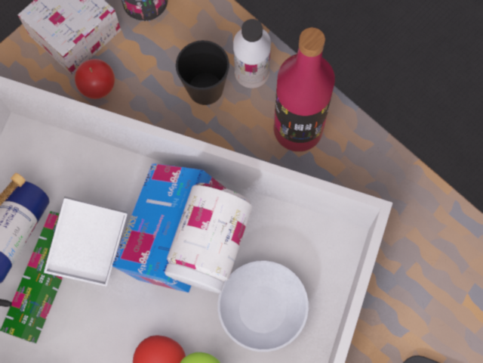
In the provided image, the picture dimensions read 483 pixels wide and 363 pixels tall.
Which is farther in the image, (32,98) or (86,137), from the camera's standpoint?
(86,137)

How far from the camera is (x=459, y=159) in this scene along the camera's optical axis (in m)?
2.089

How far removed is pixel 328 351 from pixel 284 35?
3.894ft

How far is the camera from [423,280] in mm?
1213

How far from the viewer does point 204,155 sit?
116.2cm

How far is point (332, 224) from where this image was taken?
123.5 cm

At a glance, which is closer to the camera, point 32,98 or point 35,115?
point 32,98

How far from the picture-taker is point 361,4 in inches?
87.26

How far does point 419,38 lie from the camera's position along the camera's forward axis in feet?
7.174

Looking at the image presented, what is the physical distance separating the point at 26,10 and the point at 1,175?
0.829 feet

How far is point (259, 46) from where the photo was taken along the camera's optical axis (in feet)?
3.909

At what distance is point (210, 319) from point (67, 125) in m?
0.359

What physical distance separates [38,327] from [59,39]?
0.424m

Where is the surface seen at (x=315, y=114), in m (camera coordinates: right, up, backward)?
(0.099, 0.090, -1.132)

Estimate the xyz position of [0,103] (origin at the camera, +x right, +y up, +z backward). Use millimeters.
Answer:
(-358, 115, -1244)

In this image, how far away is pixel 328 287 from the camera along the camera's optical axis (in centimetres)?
120.8
